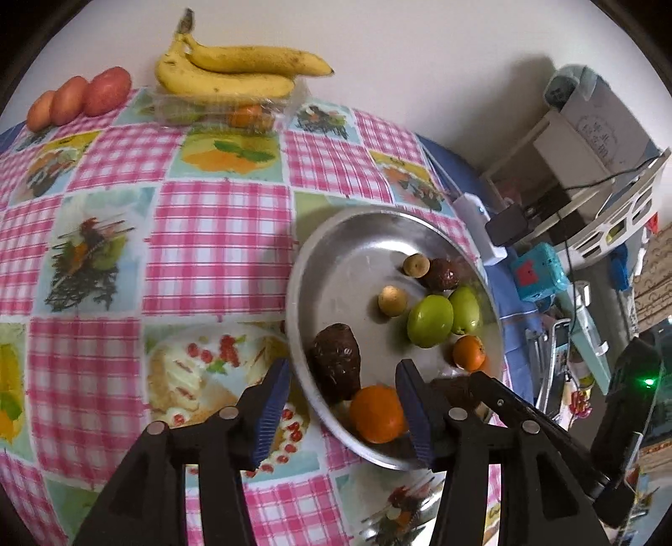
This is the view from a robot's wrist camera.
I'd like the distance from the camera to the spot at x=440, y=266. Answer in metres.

The spot at x=440, y=266 sits about 0.250 metres away.

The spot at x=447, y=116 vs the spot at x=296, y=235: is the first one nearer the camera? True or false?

false

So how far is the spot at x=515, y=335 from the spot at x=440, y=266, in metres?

My estimate is 0.192 metres.

